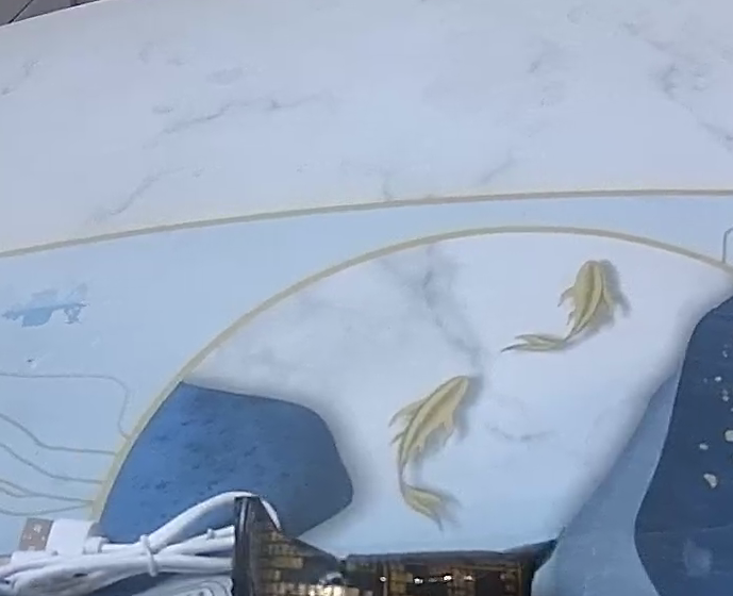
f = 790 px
What's the additional depth of the surface at (683, 193) compared with the surface at (423, 366)? Answer in a sentence.
With the surface at (423, 366) set to zero depth, the surface at (683, 193) sits at 5.3 centimeters.

What's the additional depth of the surface at (513, 53) compared with the surface at (629, 366)? Answer in a sentence.
With the surface at (629, 366) set to zero depth, the surface at (513, 53) sits at 16.1 centimeters.

For this image, determine the depth of the surface at (562, 331). Answer in a sentence.
The image puts the surface at (562, 331) at a depth of 24.1 centimeters.

Which is further into the scene, the surface at (349, 470) or the surface at (678, 170)? Answer in a sentence.
Of the pair the surface at (349, 470) and the surface at (678, 170), the one farther out is the surface at (678, 170).

The surface at (513, 53) and the surface at (562, 331): distance? Answer in a sentence.
The surface at (513, 53) and the surface at (562, 331) sit about 20.2 centimeters from each other.

